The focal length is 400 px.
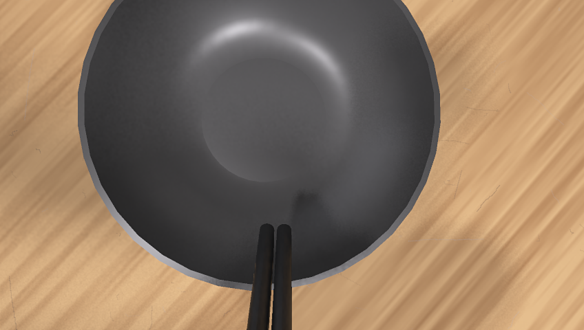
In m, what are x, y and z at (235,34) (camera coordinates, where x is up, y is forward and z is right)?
(0.073, 0.223, -0.031)

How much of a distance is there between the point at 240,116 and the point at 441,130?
11.7 cm

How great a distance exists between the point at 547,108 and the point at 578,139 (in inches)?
1.05

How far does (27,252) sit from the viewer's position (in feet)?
0.720

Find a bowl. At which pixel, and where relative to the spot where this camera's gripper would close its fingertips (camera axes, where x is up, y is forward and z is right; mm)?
[258, 128], offset (52, 58, -12)

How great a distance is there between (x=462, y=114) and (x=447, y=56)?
0.117 feet

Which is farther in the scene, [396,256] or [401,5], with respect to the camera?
[396,256]

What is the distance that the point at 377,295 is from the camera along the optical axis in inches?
9.08

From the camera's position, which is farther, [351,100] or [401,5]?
[351,100]

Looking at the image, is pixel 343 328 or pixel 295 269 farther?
pixel 343 328

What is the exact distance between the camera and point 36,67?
0.731ft

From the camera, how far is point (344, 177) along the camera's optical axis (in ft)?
0.728

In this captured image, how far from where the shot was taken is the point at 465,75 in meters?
0.238

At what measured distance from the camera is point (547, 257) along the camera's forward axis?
0.779ft

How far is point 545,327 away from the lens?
0.775 feet

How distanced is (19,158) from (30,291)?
73 millimetres

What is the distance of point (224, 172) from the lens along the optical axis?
22.3 cm

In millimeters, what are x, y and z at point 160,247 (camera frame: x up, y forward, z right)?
(-38, 186, -61)
